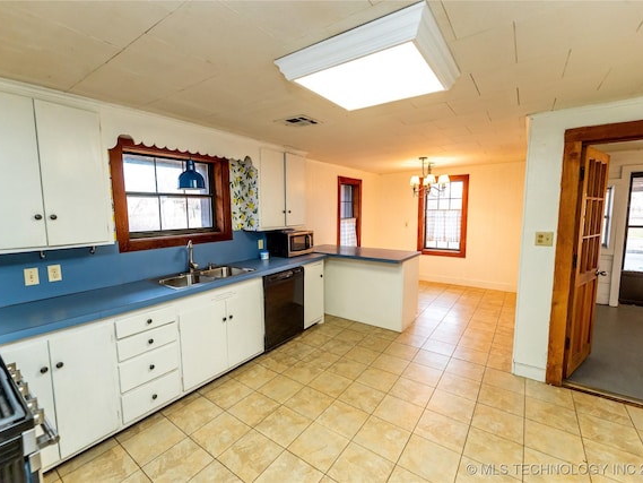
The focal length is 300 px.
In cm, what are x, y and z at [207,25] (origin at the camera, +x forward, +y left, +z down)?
(125, 48, -91)

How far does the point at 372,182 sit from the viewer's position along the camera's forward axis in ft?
20.7

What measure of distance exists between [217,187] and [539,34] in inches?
111

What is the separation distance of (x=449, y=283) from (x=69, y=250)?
227 inches

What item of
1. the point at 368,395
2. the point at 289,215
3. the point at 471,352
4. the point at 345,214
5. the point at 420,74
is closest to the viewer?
the point at 420,74

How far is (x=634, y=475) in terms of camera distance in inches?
68.1

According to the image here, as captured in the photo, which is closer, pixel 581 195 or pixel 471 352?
pixel 581 195

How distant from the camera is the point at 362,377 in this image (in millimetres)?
2681

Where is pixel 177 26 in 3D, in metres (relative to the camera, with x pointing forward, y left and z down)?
(1.24, 0.61, -0.90)

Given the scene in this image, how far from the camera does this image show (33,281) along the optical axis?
1929 millimetres

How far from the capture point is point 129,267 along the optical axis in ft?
8.05

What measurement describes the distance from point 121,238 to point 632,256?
6.57 m

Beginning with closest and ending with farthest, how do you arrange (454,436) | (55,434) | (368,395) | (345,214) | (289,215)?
(55,434) → (454,436) → (368,395) → (289,215) → (345,214)

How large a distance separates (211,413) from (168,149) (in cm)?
221

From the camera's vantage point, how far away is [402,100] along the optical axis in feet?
6.98

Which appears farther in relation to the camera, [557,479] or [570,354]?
[570,354]

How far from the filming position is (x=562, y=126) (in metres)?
2.46

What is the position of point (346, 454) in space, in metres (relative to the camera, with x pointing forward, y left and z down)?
(1.85, -0.15, 1.30)

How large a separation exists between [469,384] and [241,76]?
9.53ft

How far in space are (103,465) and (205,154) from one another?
2419mm

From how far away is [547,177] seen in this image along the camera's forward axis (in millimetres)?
2528

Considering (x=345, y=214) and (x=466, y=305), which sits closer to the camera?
(x=466, y=305)

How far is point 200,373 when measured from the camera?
2418 mm
